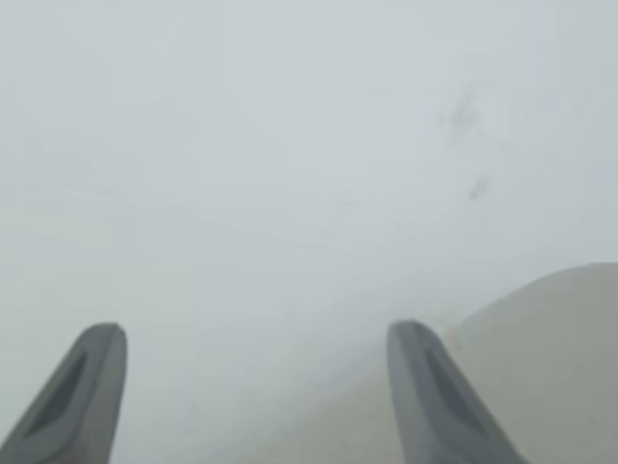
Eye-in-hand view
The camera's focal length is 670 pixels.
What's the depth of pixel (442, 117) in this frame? 0.717 m
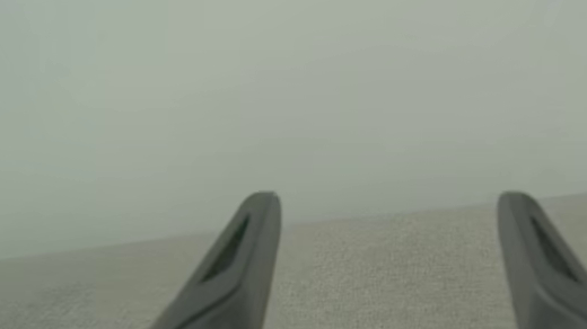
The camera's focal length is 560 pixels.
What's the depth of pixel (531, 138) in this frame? 0.613 m
